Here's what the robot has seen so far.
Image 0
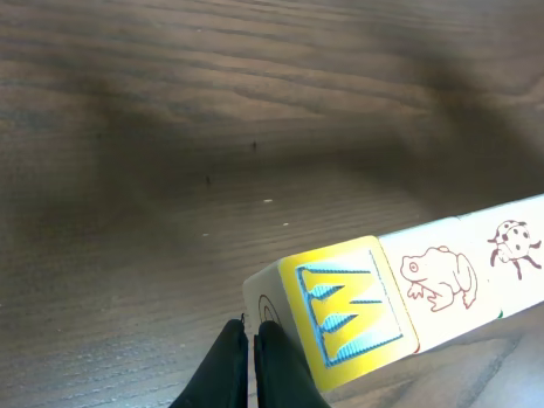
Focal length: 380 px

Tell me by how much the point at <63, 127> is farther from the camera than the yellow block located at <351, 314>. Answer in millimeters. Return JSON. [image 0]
{"answer_mm": 101}
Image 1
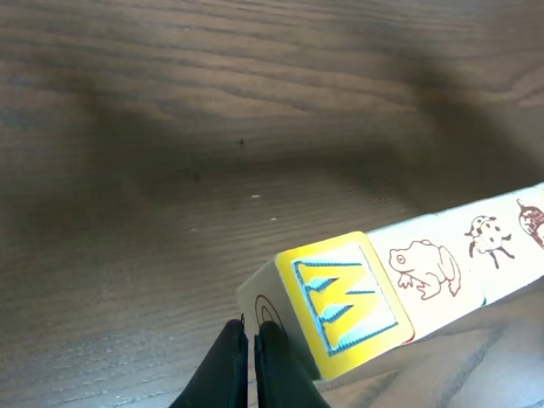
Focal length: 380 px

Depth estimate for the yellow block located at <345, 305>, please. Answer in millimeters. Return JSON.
{"answer_mm": 89}
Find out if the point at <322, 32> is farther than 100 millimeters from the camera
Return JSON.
{"answer": true}
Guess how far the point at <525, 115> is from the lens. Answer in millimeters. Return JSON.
{"answer_mm": 386}
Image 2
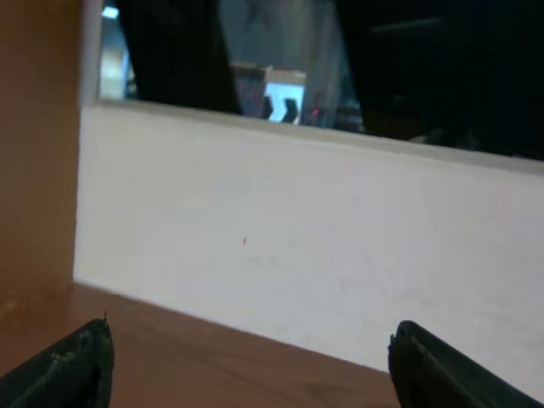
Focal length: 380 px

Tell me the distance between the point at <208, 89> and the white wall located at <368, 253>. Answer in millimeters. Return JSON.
{"answer_mm": 394}
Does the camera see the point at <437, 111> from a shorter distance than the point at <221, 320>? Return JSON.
{"answer": true}
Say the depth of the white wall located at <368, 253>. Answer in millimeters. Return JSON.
{"answer_mm": 615}
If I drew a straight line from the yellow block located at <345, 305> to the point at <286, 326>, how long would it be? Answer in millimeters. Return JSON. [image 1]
{"answer_mm": 15}
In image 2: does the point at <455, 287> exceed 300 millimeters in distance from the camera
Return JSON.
{"answer": true}
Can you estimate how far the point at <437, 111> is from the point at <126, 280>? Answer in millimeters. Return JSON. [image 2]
{"answer_mm": 628}
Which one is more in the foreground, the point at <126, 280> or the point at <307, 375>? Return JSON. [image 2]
{"answer": "point at <307, 375>"}
